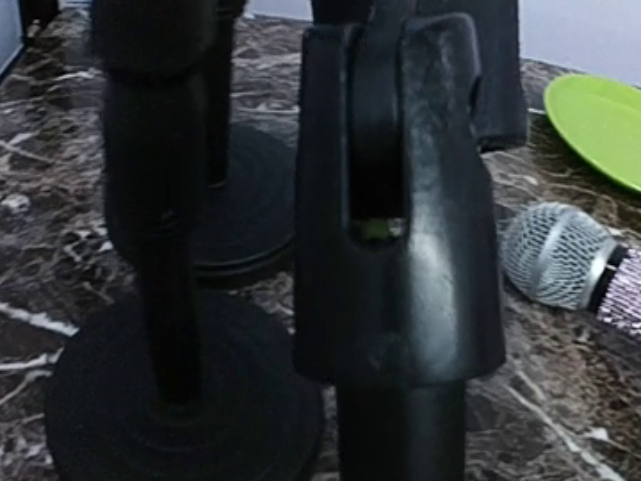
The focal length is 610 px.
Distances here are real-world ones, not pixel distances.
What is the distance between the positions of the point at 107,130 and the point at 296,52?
0.330m

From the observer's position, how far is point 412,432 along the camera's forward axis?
2.53 inches

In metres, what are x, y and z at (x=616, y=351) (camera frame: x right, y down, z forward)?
(0.146, 0.055, 0.274)

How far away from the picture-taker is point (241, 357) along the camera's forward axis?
0.234 metres

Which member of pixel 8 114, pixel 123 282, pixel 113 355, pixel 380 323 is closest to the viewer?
pixel 380 323

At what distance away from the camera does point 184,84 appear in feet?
0.390

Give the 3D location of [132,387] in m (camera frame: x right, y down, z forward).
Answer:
(-0.070, 0.053, 0.214)

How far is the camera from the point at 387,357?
61 millimetres

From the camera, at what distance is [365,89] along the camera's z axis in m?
0.062

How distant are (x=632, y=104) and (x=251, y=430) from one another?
39.3 cm

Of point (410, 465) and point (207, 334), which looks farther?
point (207, 334)

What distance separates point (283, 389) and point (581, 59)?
0.444 m

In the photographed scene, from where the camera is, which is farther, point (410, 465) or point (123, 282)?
point (123, 282)

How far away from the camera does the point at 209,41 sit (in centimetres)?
11.7

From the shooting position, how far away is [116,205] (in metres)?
0.135

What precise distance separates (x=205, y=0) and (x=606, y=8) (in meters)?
0.483

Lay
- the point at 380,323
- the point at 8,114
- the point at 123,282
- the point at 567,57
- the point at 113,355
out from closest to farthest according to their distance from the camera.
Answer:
1. the point at 380,323
2. the point at 113,355
3. the point at 123,282
4. the point at 8,114
5. the point at 567,57

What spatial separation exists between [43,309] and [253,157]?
13.2cm

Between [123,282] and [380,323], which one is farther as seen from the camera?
[123,282]

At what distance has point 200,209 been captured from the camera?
0.144 m

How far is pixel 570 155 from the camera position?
38.9 centimetres

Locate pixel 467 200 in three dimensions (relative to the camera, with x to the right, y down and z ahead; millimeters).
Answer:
(15, -4, 62)

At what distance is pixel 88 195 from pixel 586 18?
0.435m
